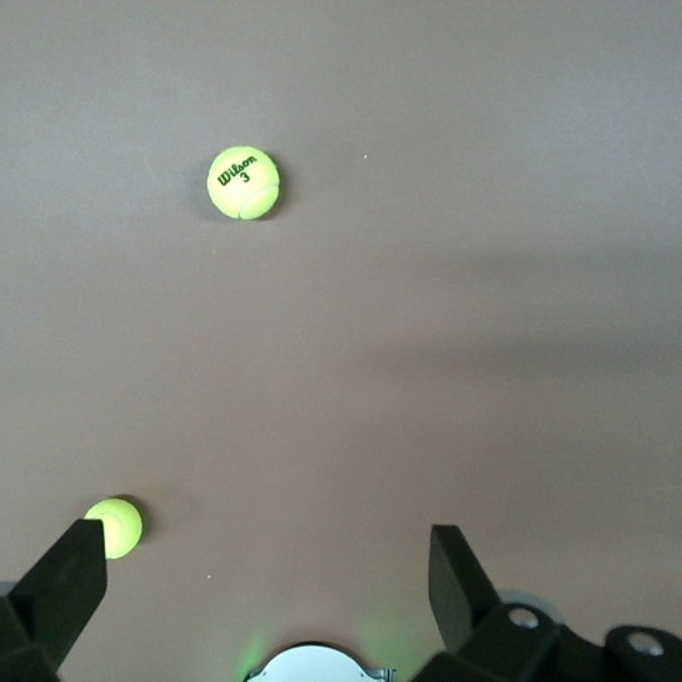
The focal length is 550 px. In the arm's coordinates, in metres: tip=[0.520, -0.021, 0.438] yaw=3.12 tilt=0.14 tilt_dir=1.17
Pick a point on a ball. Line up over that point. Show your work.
Ball: at (243, 181)
Where the gripper would land: (314, 314)
Error right in the picture ≈ -0.063 m
Error up in the picture ≈ 0.136 m
Picture right, in the arm's axes = (cos(yaw), sin(yaw)) = (cos(3.12), sin(3.12)) = (-1.000, 0.022)
Picture up, in the arm's axes = (-sin(yaw), cos(yaw)) = (-0.022, -1.000)
Move = error right · picture right + error up · picture up = -0.063 · (-1.000, 0.022) + 0.136 · (-0.022, -1.000) = (0.060, -0.137) m
Target = tip + move = (0.520, -0.021) + (0.060, -0.137) = (0.580, -0.158) m
Length of the move = √(0.060² + (-0.137)²) = 0.150 m
Lined up to begin with (within 0.02 m)? 0.150 ≥ 0.02, so no
